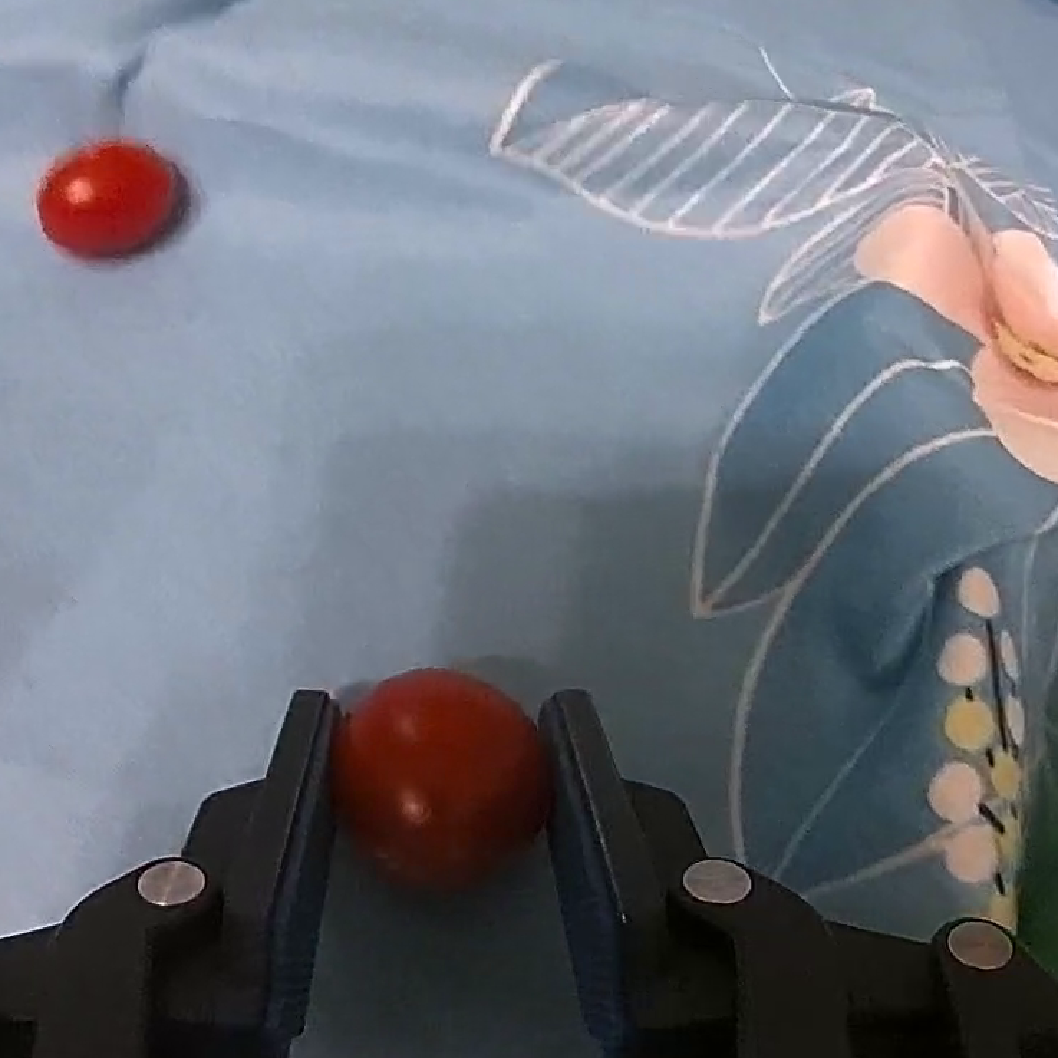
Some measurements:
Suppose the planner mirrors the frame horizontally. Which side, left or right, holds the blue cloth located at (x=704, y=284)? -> left
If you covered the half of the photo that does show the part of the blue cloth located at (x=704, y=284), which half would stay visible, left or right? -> left
